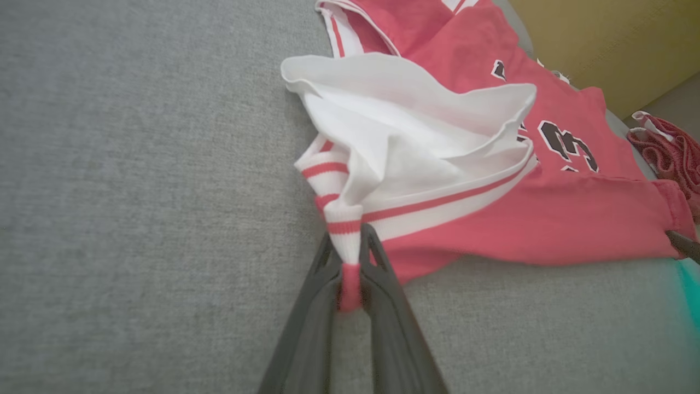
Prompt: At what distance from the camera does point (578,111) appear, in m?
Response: 0.290

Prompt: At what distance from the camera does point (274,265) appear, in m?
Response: 0.101

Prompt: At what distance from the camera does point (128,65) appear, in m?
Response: 0.109

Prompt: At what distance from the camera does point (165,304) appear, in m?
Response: 0.083

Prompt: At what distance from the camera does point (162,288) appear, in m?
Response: 0.084

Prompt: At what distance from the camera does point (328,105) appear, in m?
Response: 0.122

